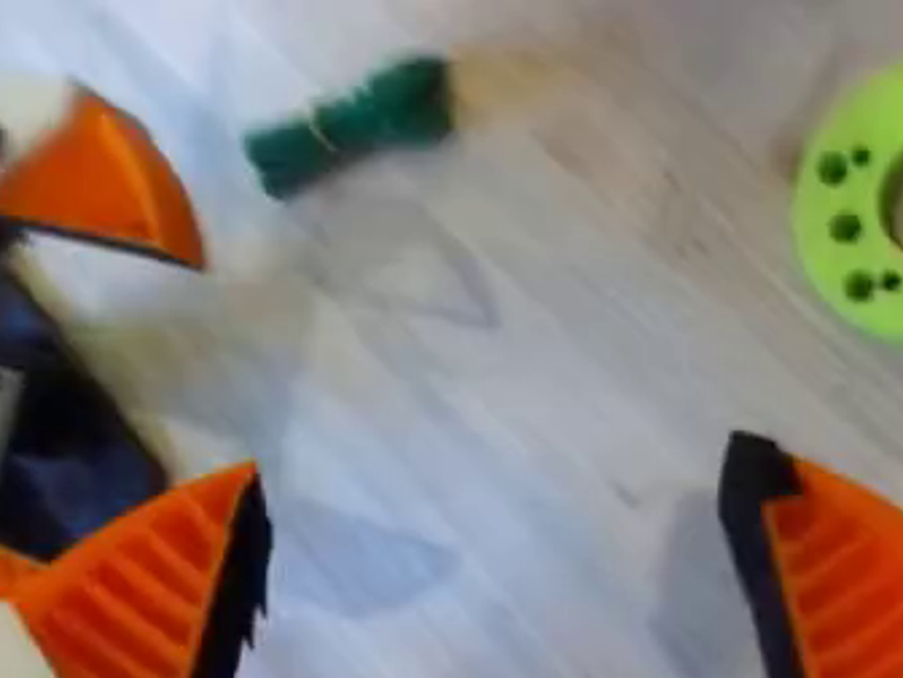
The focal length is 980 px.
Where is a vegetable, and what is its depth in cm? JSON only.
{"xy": [353, 122], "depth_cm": 41.3}
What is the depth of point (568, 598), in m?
0.40
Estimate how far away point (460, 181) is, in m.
0.42
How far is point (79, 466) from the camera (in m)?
0.53
